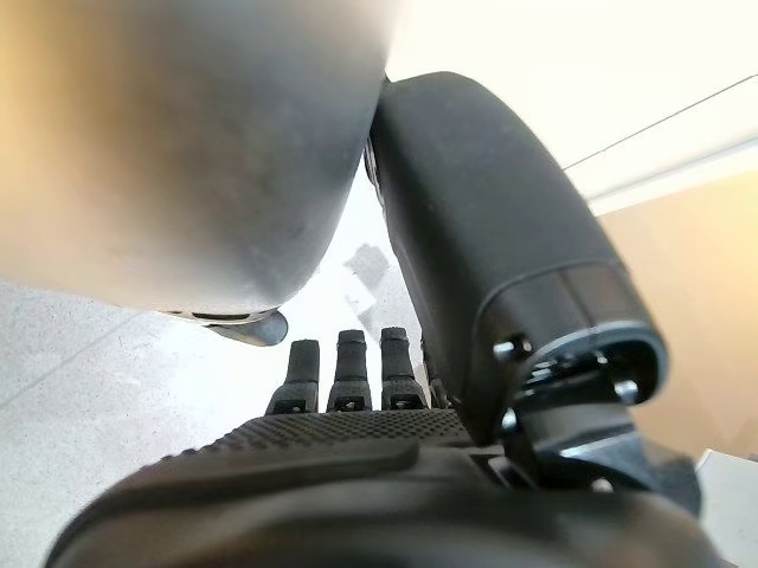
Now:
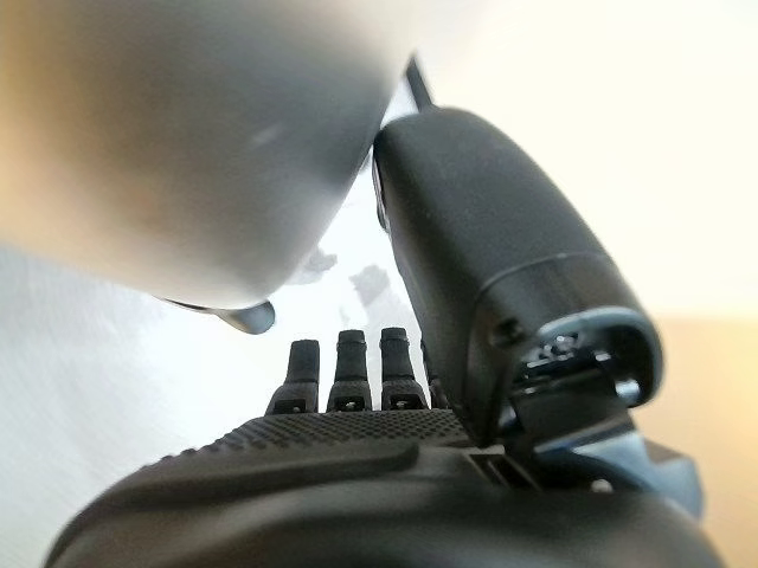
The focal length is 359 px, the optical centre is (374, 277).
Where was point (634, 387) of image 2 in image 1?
on the gripper
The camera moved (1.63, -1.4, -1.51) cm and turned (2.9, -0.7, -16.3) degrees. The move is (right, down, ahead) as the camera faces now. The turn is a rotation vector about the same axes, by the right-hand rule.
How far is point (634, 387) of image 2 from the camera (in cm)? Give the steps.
Same point in image 1: it moves with the camera, so can't triangulate
Depth ≈ 5.3 cm
